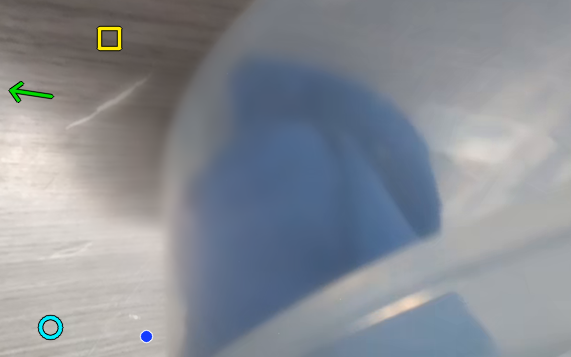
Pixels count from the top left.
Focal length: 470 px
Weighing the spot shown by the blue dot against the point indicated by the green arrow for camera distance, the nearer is the point indicated by the green arrow.
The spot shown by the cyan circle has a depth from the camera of 5.6 inches.
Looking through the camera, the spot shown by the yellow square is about 4.0 inches away.
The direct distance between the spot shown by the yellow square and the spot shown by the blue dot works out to 4.5 inches.
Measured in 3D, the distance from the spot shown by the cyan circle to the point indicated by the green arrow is 3.3 inches.
